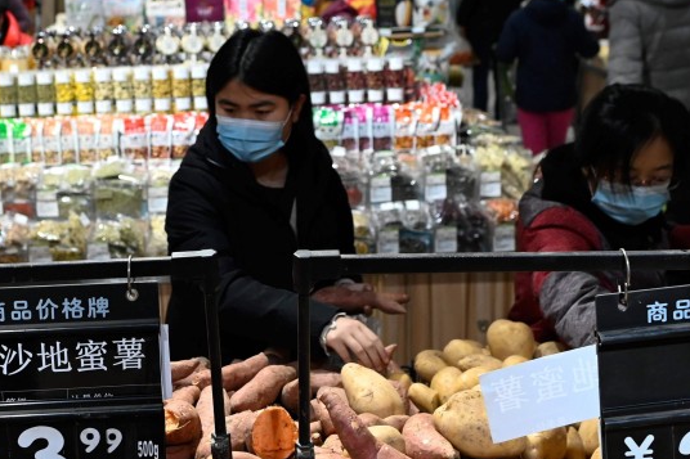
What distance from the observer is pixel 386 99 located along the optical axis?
4.67 m

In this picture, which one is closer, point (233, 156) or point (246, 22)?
point (233, 156)

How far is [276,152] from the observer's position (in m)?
2.46

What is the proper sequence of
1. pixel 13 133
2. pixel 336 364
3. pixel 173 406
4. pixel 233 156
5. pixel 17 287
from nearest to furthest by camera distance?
pixel 17 287 < pixel 173 406 < pixel 336 364 < pixel 233 156 < pixel 13 133

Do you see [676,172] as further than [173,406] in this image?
Yes

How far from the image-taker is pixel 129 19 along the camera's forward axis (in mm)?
6942

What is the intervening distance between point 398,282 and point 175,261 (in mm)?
2544

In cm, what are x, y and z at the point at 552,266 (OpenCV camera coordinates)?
(27, 5, 136)

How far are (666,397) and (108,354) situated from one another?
74 centimetres

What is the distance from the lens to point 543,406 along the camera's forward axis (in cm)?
137

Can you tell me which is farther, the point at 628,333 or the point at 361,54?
the point at 361,54

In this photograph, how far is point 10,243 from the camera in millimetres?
3688

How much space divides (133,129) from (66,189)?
1.51 feet

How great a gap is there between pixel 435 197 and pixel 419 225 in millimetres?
147

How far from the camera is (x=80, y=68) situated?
4692mm

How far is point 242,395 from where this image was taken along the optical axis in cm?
178

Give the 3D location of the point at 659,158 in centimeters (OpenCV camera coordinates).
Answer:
(64, -15, 215)

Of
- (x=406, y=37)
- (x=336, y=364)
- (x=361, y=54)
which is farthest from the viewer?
(x=406, y=37)

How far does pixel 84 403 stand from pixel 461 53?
8053mm

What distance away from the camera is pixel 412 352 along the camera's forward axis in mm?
3988

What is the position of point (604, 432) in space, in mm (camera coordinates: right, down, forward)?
(337, 265, 1383)

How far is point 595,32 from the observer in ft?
31.4

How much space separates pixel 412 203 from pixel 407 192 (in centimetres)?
6
